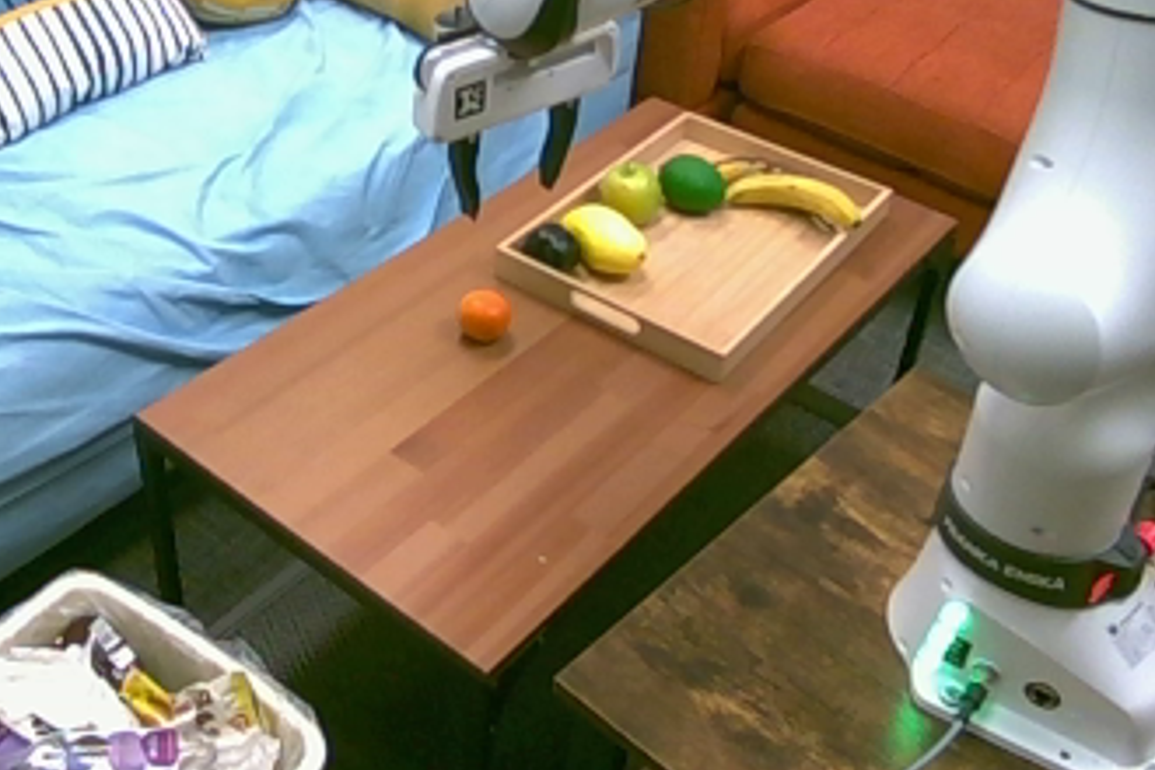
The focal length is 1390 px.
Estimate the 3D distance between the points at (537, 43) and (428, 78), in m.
0.164
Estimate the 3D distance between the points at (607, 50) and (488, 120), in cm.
13.0
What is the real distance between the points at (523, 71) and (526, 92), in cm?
2.0
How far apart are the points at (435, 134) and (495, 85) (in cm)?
6.7
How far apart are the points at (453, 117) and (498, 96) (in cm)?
4.7
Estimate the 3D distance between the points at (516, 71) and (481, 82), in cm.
3.6
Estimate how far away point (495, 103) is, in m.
1.179
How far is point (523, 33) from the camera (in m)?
0.990
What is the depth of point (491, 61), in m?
1.152
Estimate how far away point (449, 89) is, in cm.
114.1
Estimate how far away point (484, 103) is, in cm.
117.3
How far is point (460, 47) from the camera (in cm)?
114.5
